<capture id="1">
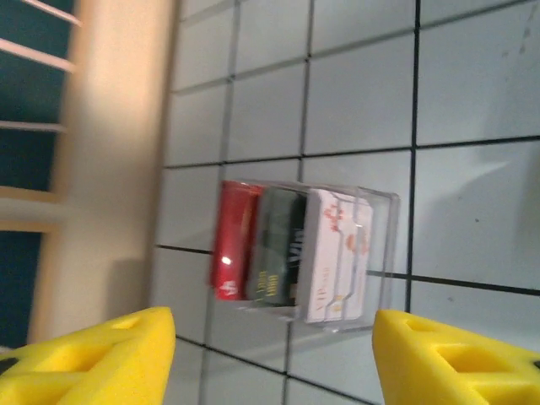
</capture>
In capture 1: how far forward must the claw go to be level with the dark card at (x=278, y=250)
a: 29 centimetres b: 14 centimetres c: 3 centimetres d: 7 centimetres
b: 14 centimetres
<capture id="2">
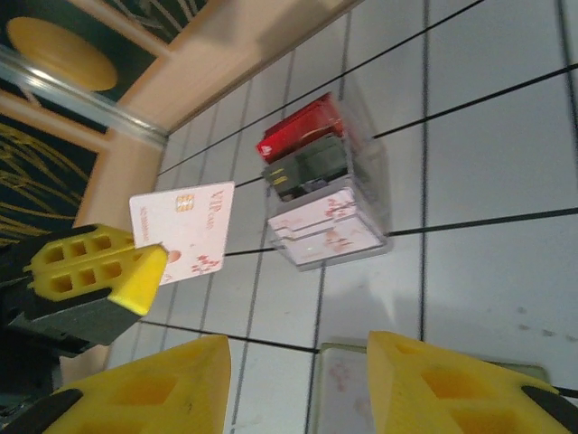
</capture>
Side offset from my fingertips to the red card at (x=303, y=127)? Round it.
right by 1 centimetre
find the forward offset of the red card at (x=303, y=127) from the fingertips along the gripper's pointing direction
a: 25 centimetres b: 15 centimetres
a: 25 centimetres
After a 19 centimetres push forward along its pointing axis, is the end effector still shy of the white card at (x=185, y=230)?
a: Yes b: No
b: No
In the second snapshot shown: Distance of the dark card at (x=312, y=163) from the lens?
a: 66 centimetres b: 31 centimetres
b: 31 centimetres
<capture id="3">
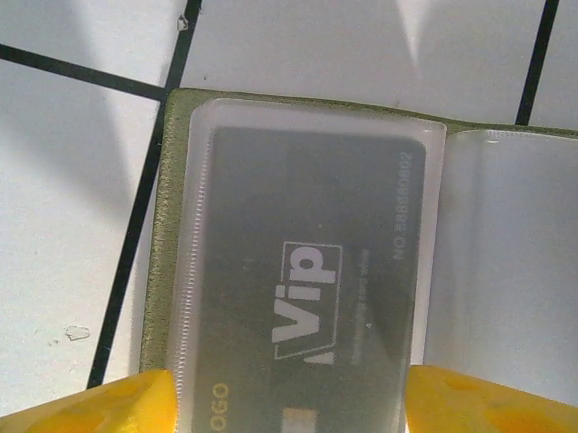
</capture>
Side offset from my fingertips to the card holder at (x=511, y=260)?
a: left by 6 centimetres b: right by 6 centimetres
b: right by 6 centimetres
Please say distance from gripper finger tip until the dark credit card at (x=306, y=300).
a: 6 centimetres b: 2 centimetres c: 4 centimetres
b: 2 centimetres
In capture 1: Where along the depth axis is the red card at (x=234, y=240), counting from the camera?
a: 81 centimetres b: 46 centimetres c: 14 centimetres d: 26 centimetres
d: 26 centimetres
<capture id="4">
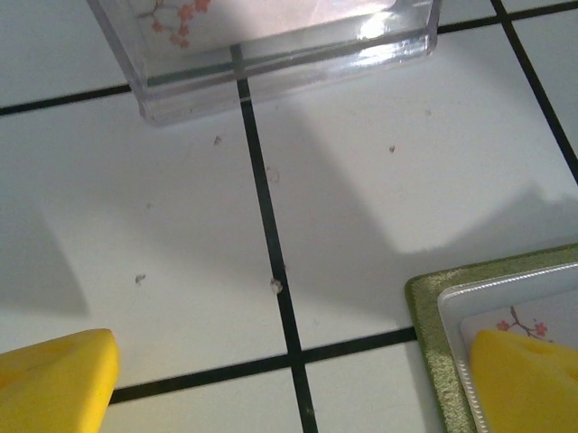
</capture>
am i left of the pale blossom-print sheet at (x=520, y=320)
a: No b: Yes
b: Yes
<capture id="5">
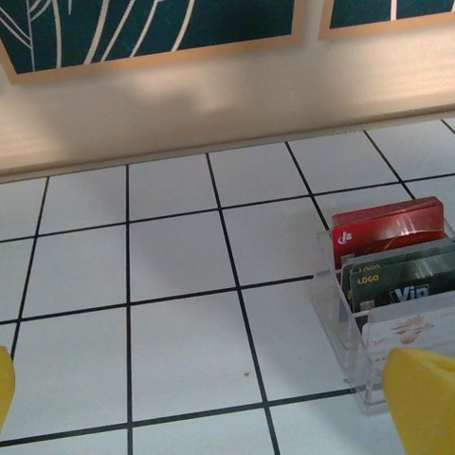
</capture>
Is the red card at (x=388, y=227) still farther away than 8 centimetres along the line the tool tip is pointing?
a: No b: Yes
b: Yes
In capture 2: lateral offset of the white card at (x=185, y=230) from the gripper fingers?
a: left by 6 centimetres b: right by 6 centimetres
a: left by 6 centimetres
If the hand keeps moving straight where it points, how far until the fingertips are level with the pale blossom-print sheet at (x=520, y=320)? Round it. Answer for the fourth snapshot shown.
1 centimetre
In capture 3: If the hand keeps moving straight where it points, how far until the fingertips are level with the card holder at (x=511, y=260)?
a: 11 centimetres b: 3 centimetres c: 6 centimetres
b: 3 centimetres
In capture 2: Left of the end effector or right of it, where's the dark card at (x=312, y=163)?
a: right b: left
a: right
